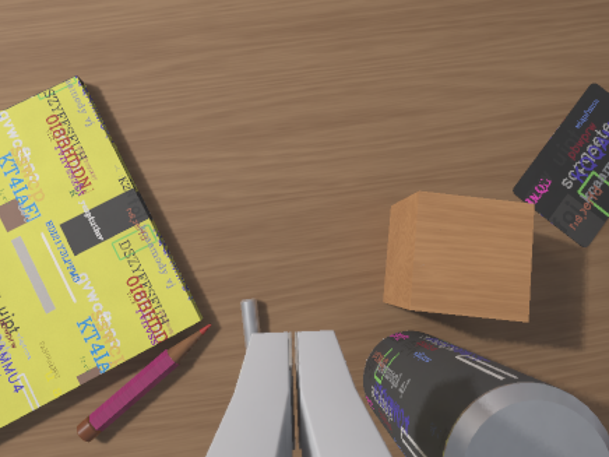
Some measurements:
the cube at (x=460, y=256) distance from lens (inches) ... 9.0
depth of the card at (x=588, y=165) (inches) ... 11.6
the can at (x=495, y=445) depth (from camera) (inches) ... 5.7
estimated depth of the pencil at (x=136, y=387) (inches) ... 10.2
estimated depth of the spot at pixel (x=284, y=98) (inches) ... 11.3
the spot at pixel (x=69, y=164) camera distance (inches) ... 10.4
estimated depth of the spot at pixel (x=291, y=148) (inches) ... 11.2
